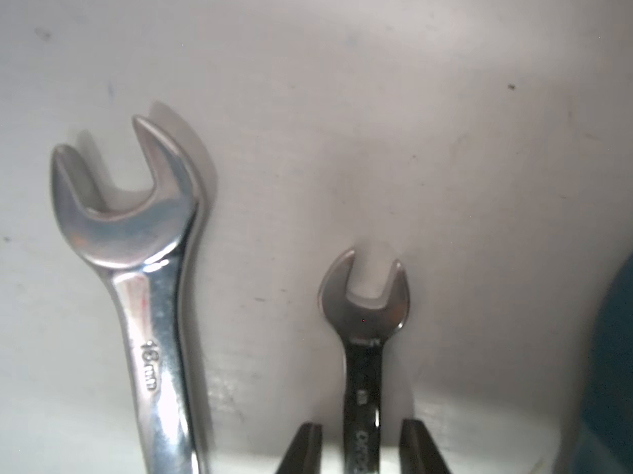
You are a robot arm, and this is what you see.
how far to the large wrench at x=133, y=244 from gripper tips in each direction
Left 5.7 centimeters; up 5.0 centimeters; forward 1.2 centimeters.

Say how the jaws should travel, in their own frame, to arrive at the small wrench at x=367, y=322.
Right 0.0 centimeters; up 3.0 centimeters; forward 0.9 centimeters.

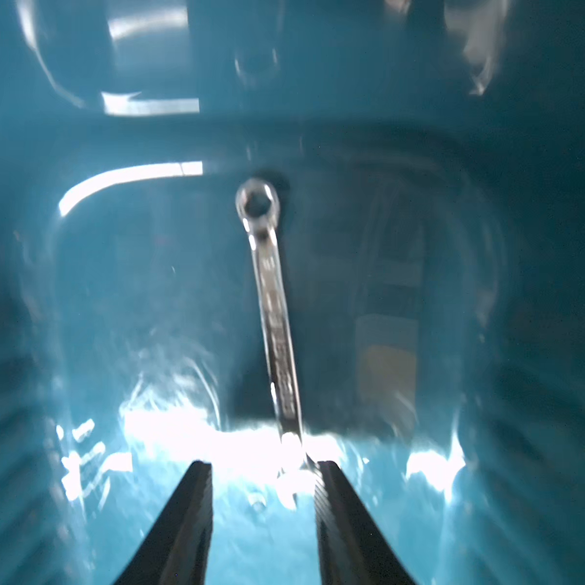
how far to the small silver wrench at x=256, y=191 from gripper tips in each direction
Left 0.1 centimeters; up 7.0 centimeters; forward 3.0 centimeters.

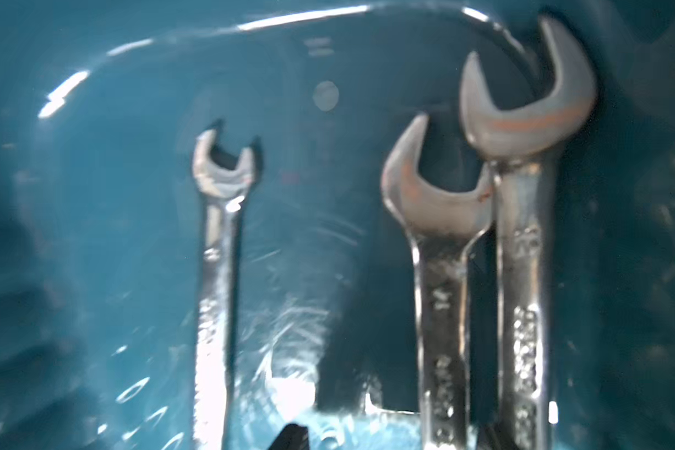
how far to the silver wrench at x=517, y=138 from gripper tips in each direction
Right 2.8 centimeters; up 6.9 centimeters; forward 1.9 centimeters.

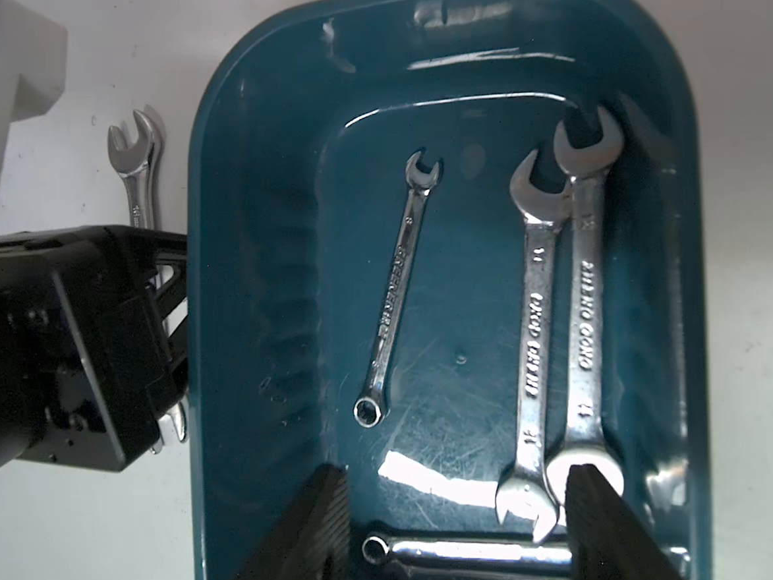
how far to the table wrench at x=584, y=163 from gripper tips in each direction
Right 5.3 centimeters; up 3.3 centimeters; forward 10.7 centimeters.

